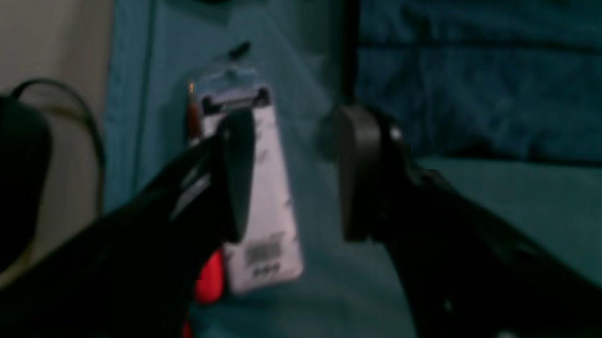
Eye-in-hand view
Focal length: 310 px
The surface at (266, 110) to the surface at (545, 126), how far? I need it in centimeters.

21.7 cm.

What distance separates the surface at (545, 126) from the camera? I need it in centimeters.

24.0 cm.

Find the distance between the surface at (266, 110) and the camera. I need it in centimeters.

20.6 cm.

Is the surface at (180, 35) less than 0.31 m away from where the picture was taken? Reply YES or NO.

YES.

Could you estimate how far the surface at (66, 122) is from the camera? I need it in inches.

8.2 in.

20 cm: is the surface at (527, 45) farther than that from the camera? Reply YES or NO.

YES.

